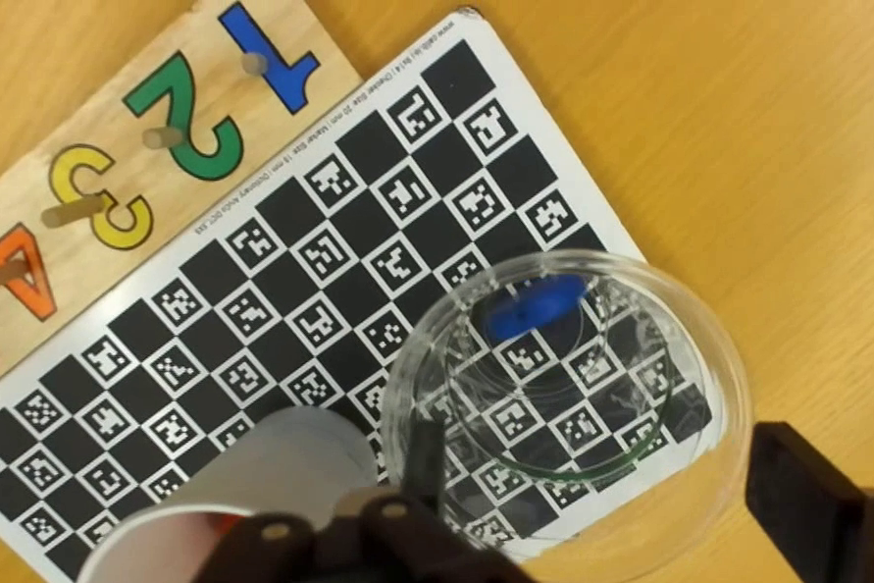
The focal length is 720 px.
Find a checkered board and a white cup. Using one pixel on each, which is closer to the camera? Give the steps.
Checkered board: at (432, 185), depth ≈ 27.2 cm
White cup: at (296, 462), depth ≈ 24.3 cm
Comparison: 24.3 < 27.2
Closer: white cup
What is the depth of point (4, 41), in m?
0.26
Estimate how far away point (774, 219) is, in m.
0.29
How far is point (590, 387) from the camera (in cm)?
29.6
